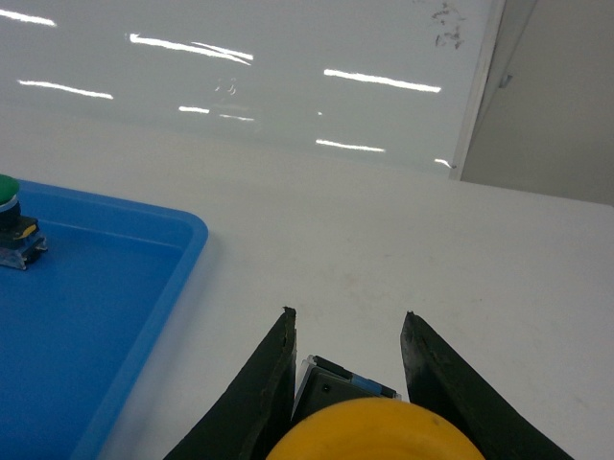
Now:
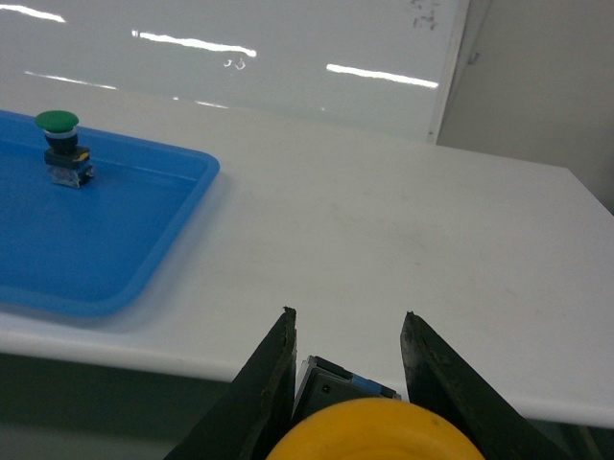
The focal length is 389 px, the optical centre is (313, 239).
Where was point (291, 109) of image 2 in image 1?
[293, 140]
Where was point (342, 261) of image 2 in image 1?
[365, 362]
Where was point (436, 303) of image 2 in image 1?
hidden
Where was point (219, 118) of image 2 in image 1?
[209, 153]
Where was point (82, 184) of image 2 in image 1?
[29, 263]
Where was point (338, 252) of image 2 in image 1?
[360, 349]
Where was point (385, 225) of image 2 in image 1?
[414, 302]
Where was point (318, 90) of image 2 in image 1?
[324, 118]
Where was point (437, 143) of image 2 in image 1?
[462, 179]
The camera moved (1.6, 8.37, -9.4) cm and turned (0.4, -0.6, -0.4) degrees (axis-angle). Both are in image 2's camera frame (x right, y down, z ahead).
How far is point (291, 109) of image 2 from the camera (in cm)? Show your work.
In image 1: (293, 140)
Lens distortion: small
Without the rotation = (293, 140) rotated by (-0.4, 0.6, 0.4) degrees = (298, 143)
Shift in y = 143 - 109 = 34 px
Pixels from centre = 143 - 239 = -96 px
Depth = (focal length * move down - pixels from centre * move ahead) / shift = (389 * 8.37 - (-96) * (-9.4)) / 34 = (3255.93 - 902.4) / 34 = 2353.53 / 34 = 69.2 cm
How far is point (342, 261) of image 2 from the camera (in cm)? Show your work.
In image 1: (365, 362)
Lens distortion: small
Without the rotation = (365, 362) rotated by (-0.4, 0.6, 0.4) degrees = (368, 366)
Shift in y = 366 - 261 = 105 px
Pixels from centre = 366 - 239 = 127 px
Depth = (focal length * move down - pixels from centre * move ahead) / shift = (389 * 8.37 - 127 * (-9.4)) / 105 = (3255.93 - (-1193.8)) / 105 = 4449.73 / 105 = 42.4 cm
